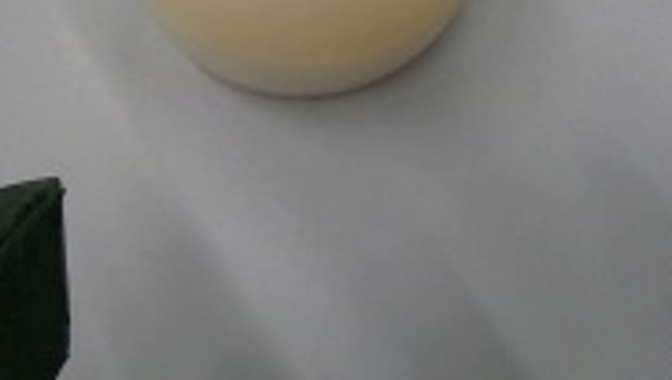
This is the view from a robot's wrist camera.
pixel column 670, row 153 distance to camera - 15.0 centimeters.
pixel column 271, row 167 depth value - 14.6 centimeters.
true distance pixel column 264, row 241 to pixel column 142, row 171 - 2.6 centimeters.
